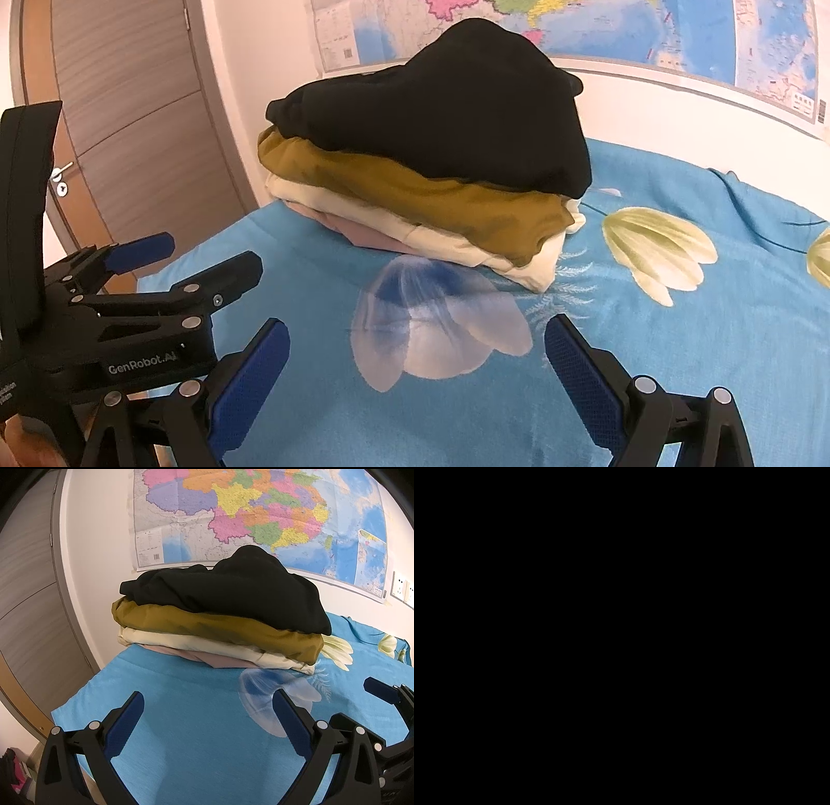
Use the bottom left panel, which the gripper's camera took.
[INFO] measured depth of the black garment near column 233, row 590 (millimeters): 223
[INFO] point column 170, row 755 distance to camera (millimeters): 164
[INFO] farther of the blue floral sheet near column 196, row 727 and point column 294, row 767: blue floral sheet near column 196, row 727
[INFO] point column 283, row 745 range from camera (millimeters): 162
